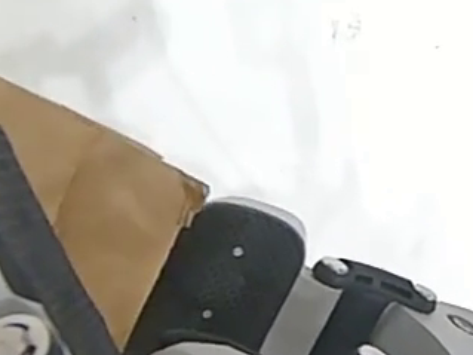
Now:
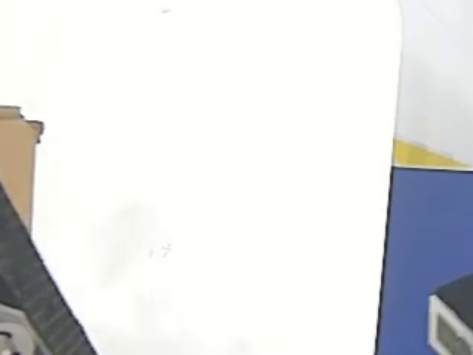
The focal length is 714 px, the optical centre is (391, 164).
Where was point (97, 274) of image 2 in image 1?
[265, 66]
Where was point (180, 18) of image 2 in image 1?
out of view
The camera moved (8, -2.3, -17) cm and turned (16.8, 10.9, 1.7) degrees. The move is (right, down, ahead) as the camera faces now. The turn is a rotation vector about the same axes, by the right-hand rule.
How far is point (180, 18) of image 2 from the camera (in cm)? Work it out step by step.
Same point in image 1: out of view, so can't triangulate
Estimated depth ≈ 51.0 cm
